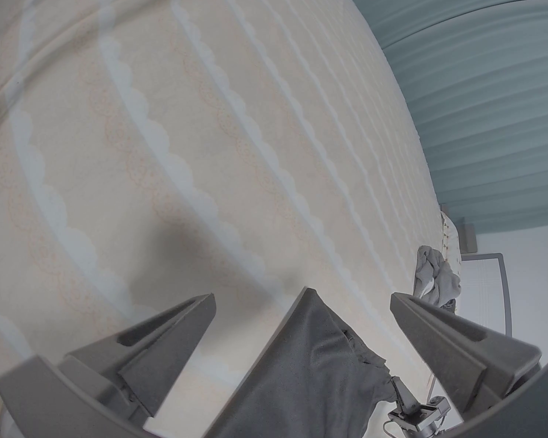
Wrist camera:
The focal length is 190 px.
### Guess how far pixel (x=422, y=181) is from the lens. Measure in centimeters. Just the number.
65.1

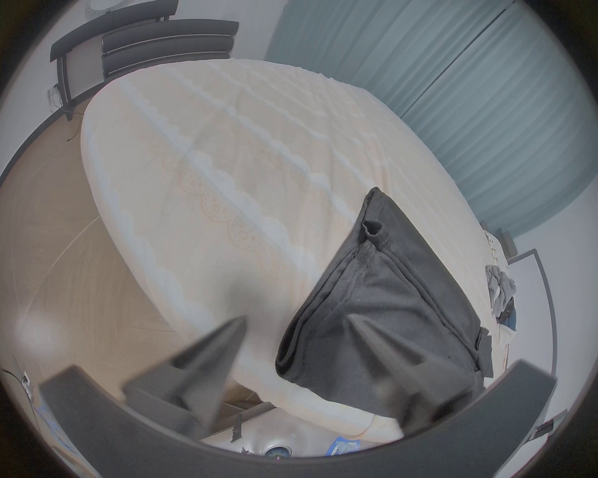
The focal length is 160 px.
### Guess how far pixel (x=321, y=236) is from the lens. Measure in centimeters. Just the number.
12.8

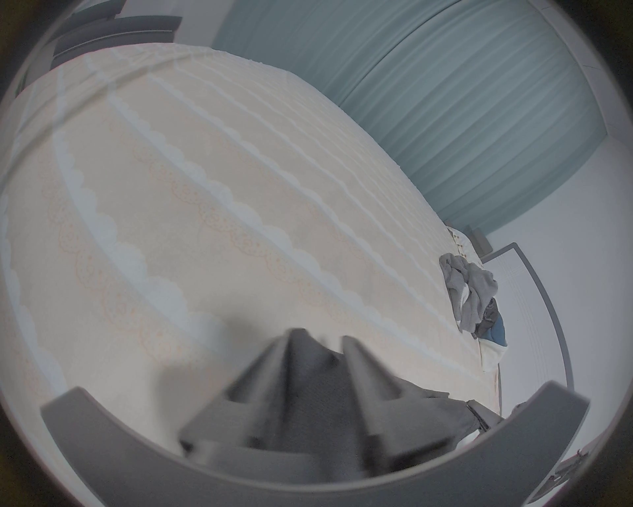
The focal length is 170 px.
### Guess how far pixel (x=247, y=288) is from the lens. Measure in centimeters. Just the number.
9.6

